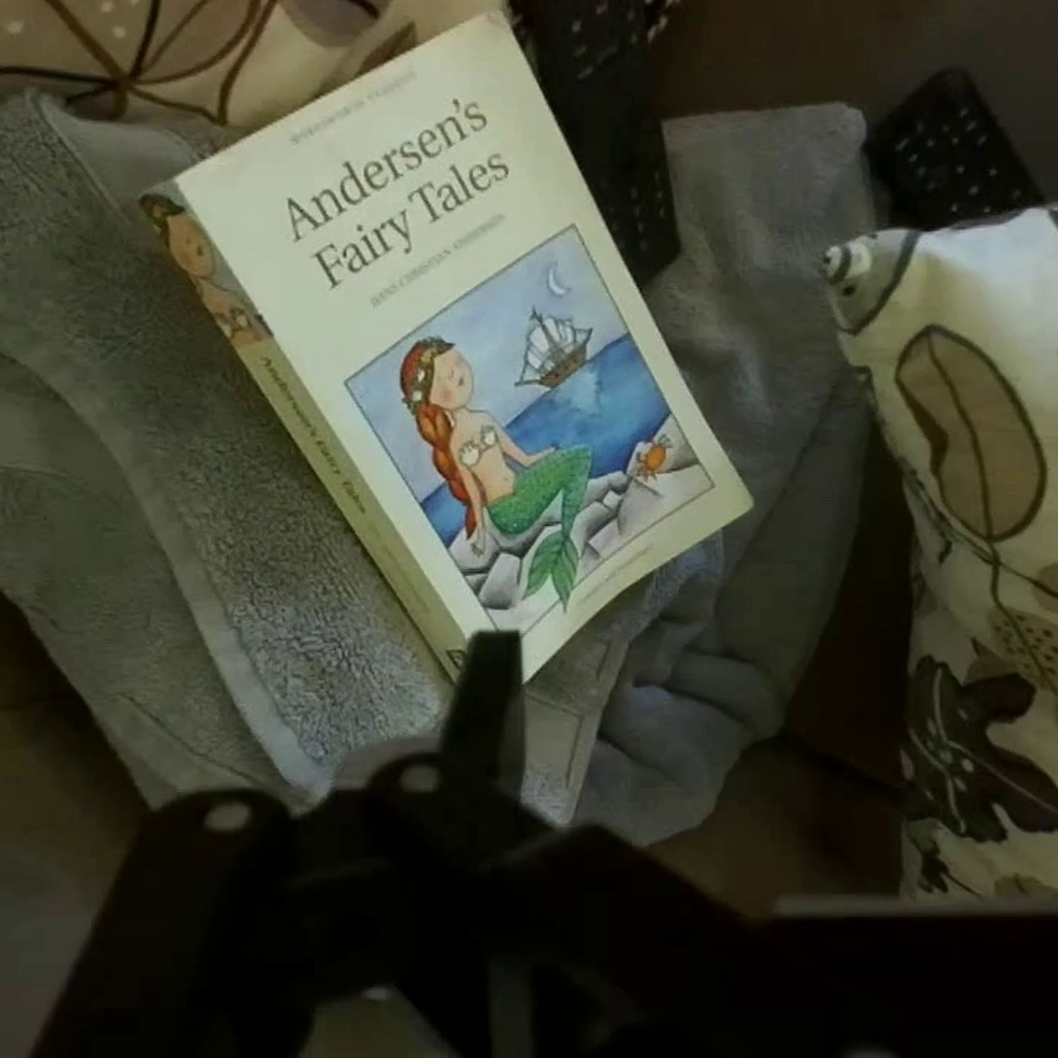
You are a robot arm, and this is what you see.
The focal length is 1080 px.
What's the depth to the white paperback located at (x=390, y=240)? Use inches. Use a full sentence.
From the viewpoint of this photo, the white paperback located at (x=390, y=240) is 13.2in away.

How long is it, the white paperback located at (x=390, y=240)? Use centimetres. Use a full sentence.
The estimated length of the white paperback located at (x=390, y=240) is 19.3cm.

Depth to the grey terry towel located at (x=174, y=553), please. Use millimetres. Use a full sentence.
Looking through the camera, the grey terry towel located at (x=174, y=553) is about 348mm away.

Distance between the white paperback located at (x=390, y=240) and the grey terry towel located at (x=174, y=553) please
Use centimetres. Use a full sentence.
From the white paperback located at (x=390, y=240) to the grey terry towel located at (x=174, y=553) it is 12.2cm.

